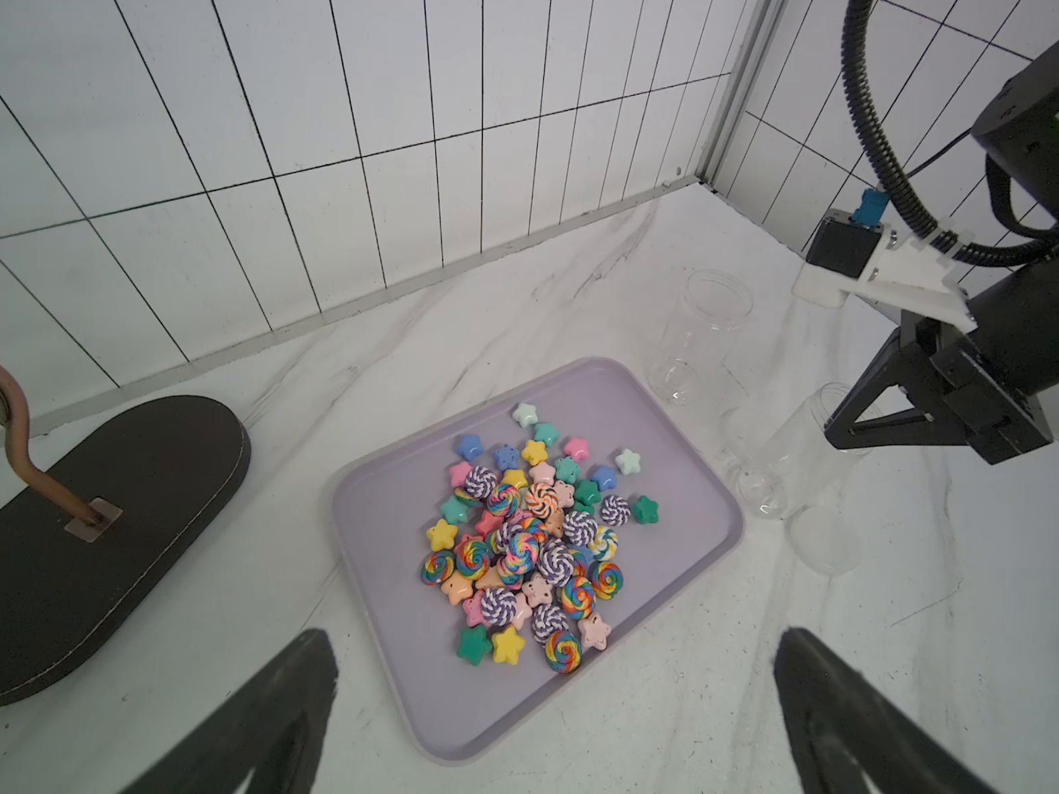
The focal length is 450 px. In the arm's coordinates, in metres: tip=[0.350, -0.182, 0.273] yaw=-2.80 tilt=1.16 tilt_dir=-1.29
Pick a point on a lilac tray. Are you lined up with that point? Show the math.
Lilac tray: at (463, 705)
Where the gripper would land if it went straight down: (495, 741)
Gap right in the picture ≈ -0.022 m
Gap up in the picture ≈ 0.018 m
Picture right, in the arm's axes = (cos(yaw), sin(yaw)) = (cos(-2.80), sin(-2.80)) = (-0.942, -0.335)
Picture up, in the arm's axes = (-sin(yaw), cos(yaw)) = (0.335, -0.942)
Move = gap right × picture right + gap up × picture up = -0.022 × (-0.942, -0.335) + 0.018 × (0.335, -0.942) = (0.027, -0.010) m
Goal = tip + move = (0.350, -0.182) + (0.027, -0.010) = (0.377, -0.192) m
Distance to move = √(0.027² + (-0.010)²) = 0.029 m
Lined up (within 0.02 m)? 0.029 ≥ 0.02, so no
